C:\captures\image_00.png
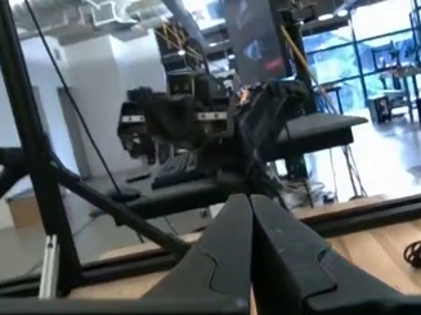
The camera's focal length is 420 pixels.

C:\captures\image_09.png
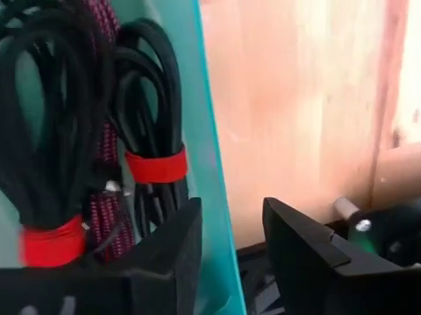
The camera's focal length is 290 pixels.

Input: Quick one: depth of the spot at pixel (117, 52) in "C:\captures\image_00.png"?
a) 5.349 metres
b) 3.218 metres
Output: a
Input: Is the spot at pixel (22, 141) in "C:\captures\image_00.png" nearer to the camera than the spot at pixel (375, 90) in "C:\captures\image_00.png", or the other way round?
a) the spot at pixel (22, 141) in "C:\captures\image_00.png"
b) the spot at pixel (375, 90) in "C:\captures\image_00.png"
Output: a
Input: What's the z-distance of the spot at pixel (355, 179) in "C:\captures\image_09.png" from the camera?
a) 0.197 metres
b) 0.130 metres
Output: a
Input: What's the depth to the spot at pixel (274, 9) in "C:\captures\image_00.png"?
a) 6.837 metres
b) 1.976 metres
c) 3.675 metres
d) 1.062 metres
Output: d
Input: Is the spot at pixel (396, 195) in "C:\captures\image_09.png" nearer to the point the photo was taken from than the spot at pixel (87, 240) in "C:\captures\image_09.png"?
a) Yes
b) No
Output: b
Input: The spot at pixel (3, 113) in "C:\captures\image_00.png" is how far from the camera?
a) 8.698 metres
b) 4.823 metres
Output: b
